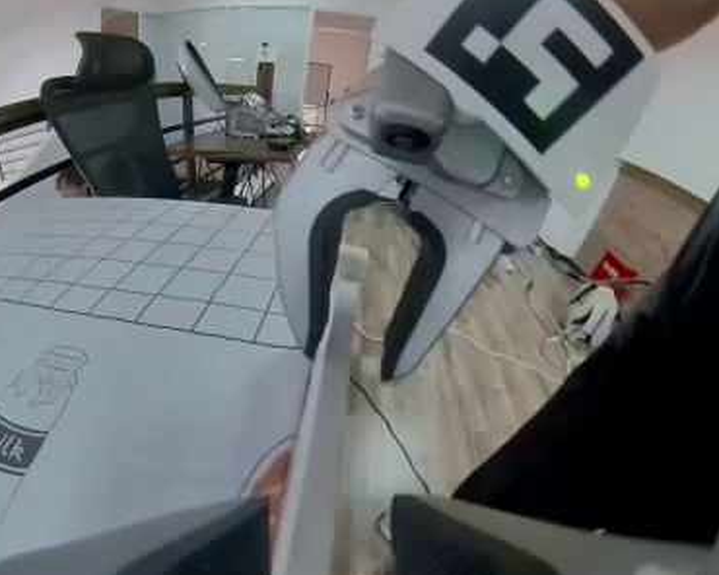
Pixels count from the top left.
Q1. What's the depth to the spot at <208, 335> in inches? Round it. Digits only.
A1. 11

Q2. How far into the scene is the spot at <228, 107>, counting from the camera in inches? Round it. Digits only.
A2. 54

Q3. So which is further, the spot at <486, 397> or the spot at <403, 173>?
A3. spot at <486, 397>

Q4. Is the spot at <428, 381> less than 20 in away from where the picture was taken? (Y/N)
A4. N

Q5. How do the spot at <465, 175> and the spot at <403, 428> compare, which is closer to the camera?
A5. spot at <465, 175>

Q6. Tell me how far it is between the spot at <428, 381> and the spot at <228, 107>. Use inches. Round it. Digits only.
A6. 67

